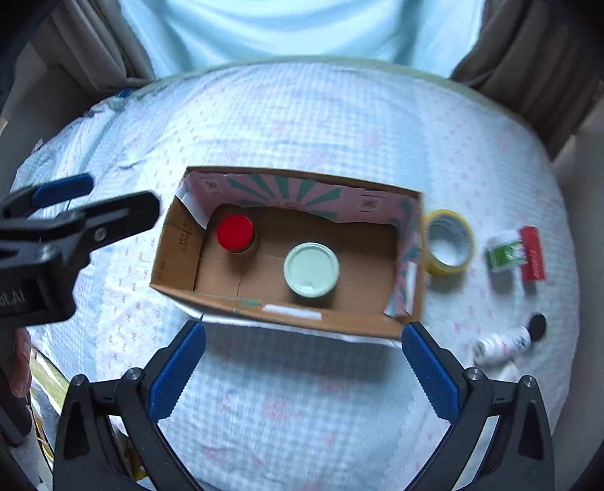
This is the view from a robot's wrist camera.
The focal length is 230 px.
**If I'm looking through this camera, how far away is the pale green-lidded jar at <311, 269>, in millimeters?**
Roughly 293 millimeters.

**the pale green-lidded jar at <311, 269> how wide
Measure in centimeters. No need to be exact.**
Roughly 7 centimeters.

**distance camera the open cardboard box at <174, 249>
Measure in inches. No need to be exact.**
Roughly 11 inches.

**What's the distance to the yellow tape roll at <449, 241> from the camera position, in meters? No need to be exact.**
Roughly 0.32 meters.

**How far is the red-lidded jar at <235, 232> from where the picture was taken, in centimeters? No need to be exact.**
Roughly 31 centimeters.

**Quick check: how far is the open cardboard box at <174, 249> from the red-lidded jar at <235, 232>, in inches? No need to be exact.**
Roughly 4 inches.

